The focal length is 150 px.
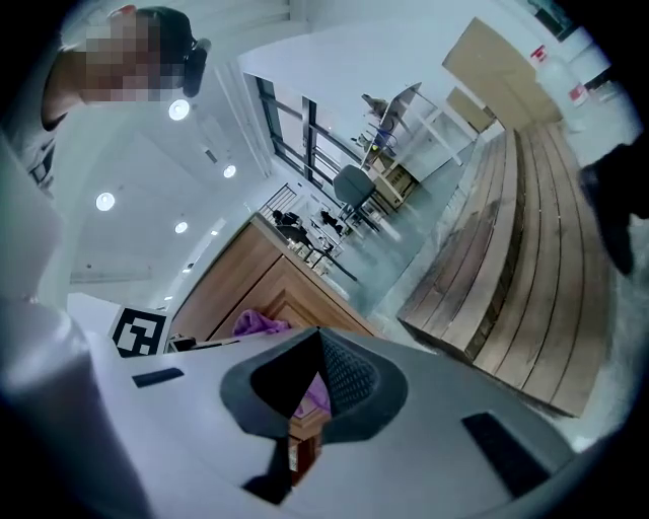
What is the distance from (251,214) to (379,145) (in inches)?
66.96

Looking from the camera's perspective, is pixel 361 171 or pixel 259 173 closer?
pixel 361 171

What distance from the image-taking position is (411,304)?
1.886 feet

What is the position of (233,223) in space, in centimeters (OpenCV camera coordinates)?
(-13.3, -4.7, 21.2)

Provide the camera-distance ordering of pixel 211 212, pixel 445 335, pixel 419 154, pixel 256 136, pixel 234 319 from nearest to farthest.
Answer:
pixel 234 319 → pixel 445 335 → pixel 419 154 → pixel 256 136 → pixel 211 212

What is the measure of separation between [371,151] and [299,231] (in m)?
1.371

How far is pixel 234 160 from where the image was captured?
4.586 meters

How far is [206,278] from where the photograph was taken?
0.689ft

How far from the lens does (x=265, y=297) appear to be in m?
0.214

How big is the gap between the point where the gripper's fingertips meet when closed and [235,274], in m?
0.166

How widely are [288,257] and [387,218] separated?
195.4 centimetres

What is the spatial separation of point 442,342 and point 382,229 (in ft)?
4.835

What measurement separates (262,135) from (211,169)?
6.701 ft

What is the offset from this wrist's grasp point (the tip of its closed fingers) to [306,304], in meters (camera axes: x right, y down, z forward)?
(-0.014, 0.021, 0.111)

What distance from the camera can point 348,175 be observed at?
1617mm

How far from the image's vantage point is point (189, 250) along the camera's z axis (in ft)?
16.201

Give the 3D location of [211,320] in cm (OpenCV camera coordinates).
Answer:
(-17.8, 10.8, 20.6)

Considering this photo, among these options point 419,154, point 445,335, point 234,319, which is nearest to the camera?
point 234,319

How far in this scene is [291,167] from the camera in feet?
17.349

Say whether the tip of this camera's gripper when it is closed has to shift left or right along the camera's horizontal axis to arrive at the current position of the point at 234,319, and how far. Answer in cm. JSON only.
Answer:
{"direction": "left", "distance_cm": 12.7}

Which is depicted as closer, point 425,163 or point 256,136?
point 425,163

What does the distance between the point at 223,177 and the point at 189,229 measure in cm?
229.8

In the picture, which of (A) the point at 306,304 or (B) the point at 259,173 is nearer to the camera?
(A) the point at 306,304

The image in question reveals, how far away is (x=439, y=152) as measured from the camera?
1.292 meters

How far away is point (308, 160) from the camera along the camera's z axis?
4252 millimetres

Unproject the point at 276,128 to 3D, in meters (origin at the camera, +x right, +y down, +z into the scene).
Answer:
(-1.433, -4.033, 3.963)

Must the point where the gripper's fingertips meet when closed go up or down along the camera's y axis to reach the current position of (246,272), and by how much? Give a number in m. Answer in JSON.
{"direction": "up", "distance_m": 0.026}
